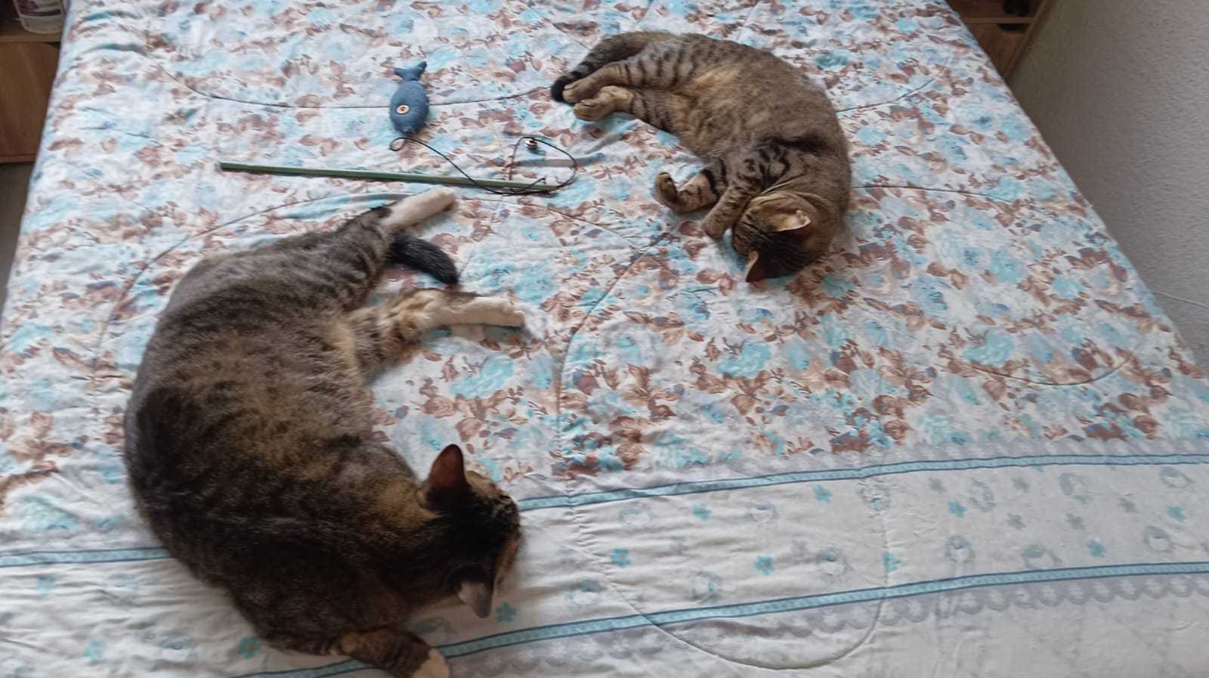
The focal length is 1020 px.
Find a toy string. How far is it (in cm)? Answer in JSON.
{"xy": [511, 165], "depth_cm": 119.1}
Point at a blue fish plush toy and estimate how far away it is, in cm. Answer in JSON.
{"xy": [409, 100], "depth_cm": 120.5}
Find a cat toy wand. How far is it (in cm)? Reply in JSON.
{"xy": [408, 127], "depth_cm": 119.6}
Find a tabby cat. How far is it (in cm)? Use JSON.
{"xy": [734, 138], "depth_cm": 125.3}
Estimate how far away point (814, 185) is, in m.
1.166
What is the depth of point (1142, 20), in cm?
152.8
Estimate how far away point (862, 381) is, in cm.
102.6
